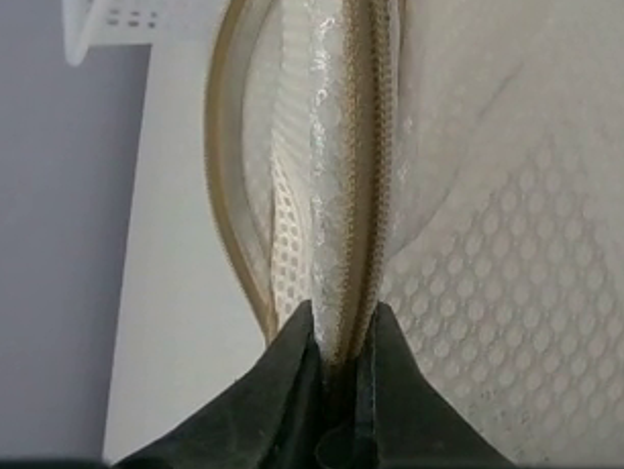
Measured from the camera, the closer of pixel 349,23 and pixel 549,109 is pixel 349,23.
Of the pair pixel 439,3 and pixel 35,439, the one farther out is pixel 35,439.
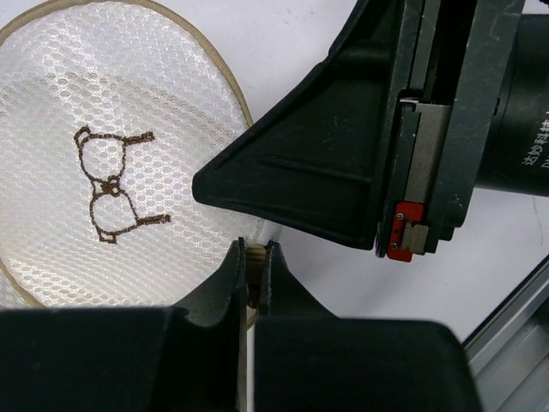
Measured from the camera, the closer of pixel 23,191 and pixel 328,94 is pixel 328,94.
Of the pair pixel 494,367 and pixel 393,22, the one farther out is pixel 494,367.
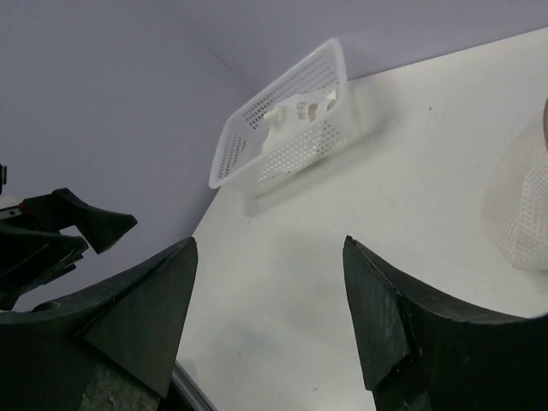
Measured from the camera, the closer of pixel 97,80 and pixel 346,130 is pixel 346,130.
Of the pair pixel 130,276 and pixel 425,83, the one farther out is pixel 425,83.
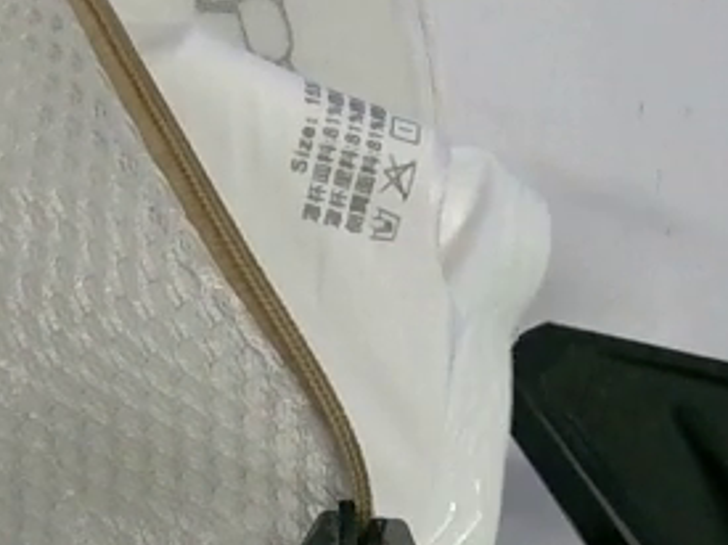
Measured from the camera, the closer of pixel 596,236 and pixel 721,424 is pixel 721,424.
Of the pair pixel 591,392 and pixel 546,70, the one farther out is pixel 546,70.
